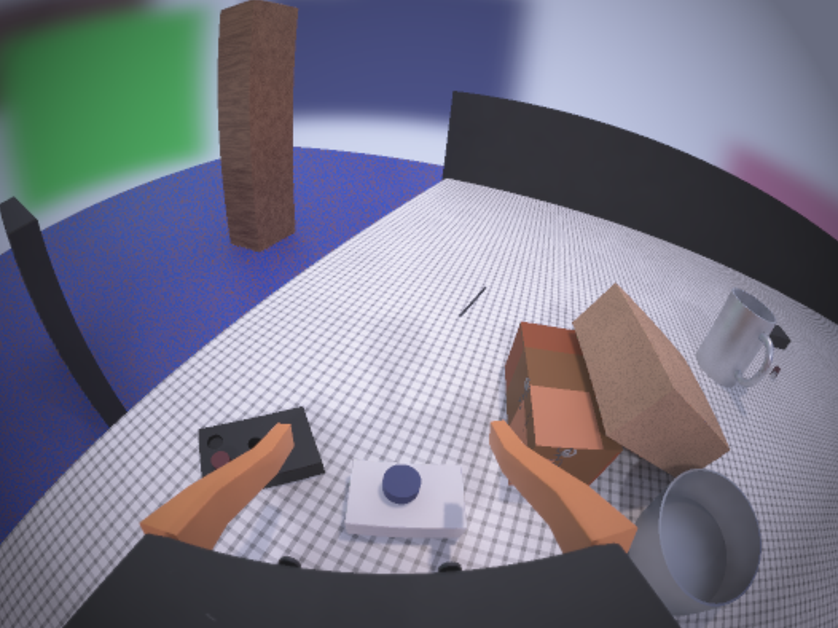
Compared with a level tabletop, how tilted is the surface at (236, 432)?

0 deg

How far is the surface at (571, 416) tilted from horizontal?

0 deg

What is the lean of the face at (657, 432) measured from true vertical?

0 deg

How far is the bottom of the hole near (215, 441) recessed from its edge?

0.4 cm

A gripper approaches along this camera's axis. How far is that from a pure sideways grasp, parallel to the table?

36 deg

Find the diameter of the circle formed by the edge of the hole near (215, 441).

1.2 cm

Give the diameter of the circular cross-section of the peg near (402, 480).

2.1 cm

